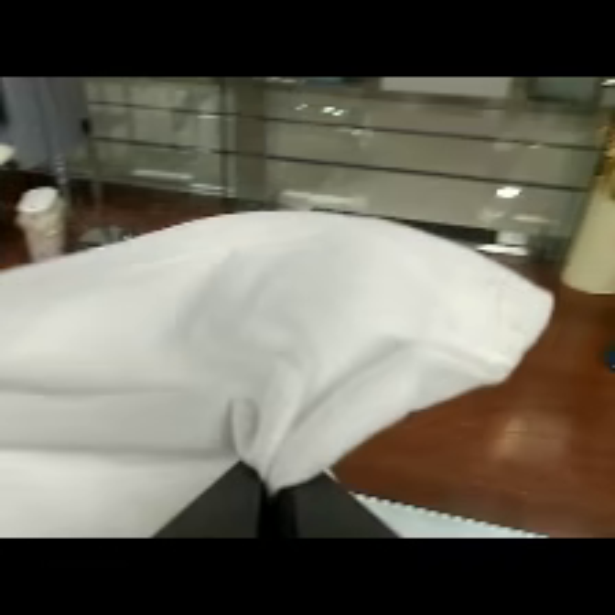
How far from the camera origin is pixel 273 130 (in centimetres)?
201.0

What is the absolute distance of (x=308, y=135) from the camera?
1983 mm

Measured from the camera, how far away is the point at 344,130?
193.8 centimetres

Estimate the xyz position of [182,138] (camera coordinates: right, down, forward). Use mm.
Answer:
(-286, -688, 2130)

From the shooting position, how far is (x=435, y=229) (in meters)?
2.042

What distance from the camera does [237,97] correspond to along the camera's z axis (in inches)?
77.95

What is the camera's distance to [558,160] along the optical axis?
1803 millimetres

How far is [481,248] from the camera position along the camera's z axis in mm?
2019

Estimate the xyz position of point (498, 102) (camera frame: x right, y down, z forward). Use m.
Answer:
(0.645, -0.666, 1.761)

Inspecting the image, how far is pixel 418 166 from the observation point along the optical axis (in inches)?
76.01

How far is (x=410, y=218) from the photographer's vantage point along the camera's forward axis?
204.3 cm

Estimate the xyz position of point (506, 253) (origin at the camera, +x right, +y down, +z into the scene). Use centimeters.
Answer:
(76.6, -28.1, 201.5)
